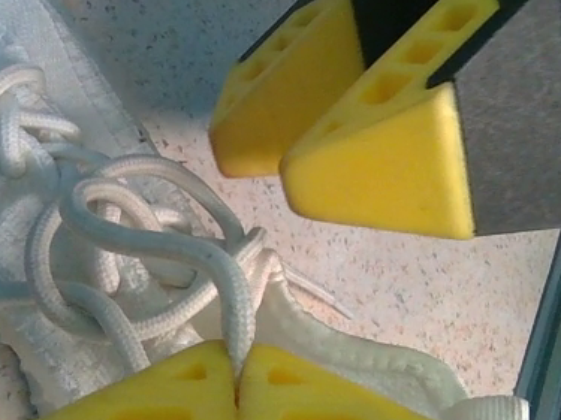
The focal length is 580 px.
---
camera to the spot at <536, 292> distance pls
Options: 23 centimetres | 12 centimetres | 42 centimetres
42 centimetres
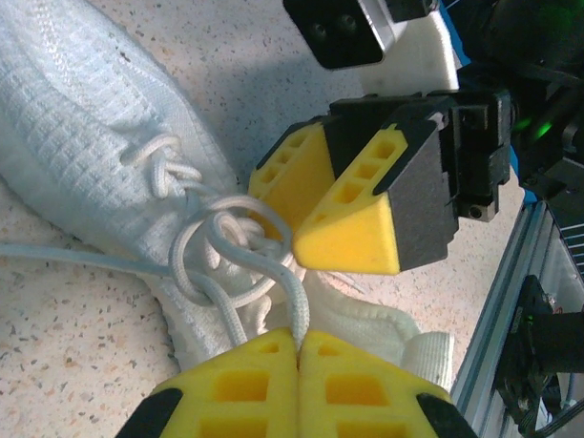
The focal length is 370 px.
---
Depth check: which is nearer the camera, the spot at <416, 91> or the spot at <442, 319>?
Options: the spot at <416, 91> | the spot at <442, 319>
the spot at <416, 91>
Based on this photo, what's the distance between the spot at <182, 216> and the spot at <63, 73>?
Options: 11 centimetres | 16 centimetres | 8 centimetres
8 centimetres
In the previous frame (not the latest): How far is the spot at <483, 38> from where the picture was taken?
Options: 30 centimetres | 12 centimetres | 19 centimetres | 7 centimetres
12 centimetres
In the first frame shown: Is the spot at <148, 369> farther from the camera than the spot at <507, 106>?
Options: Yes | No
No
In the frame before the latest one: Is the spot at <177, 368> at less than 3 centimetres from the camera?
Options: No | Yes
No
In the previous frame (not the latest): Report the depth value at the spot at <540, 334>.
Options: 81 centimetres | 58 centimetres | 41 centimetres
41 centimetres
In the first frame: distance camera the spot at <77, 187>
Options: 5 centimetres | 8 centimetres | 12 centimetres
12 centimetres
